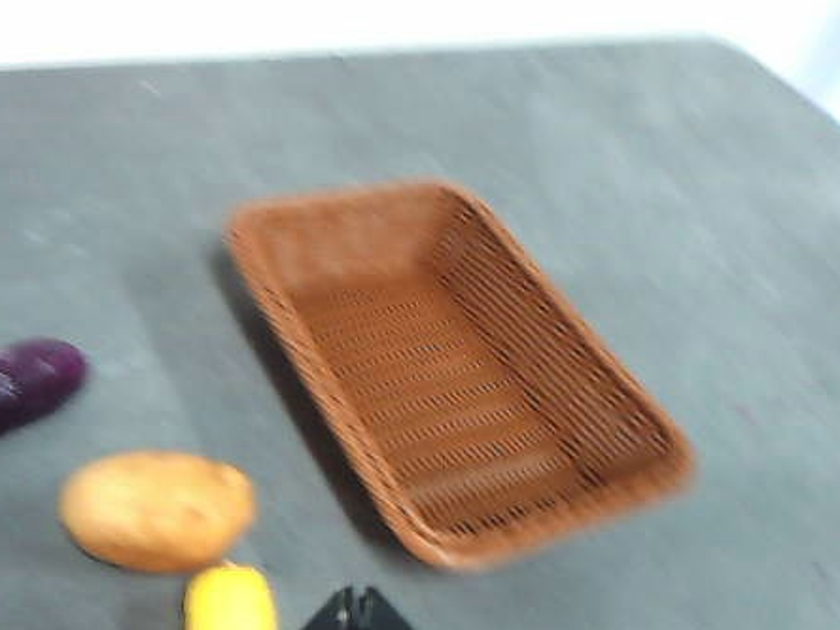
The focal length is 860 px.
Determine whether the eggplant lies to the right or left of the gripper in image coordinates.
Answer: left
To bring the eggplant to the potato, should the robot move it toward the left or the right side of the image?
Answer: right
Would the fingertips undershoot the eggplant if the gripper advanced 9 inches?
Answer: yes
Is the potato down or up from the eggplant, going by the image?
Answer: down
